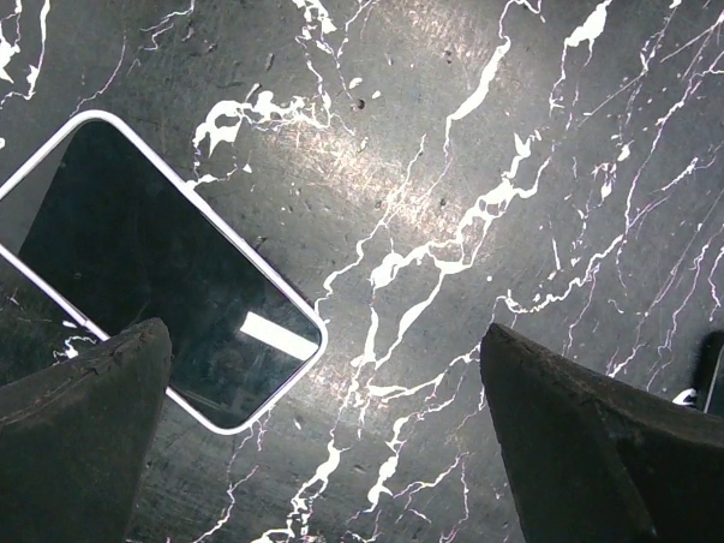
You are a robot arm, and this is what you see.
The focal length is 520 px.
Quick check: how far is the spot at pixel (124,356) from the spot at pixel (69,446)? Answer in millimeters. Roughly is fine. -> 28mm
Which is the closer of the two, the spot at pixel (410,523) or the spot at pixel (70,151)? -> the spot at pixel (70,151)
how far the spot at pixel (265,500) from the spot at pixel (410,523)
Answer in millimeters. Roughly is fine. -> 85mm
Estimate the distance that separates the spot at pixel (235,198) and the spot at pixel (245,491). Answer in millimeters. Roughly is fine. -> 151mm
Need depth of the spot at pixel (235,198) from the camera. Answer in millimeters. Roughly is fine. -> 240mm
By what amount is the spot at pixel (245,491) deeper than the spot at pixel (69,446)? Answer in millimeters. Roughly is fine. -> 177mm
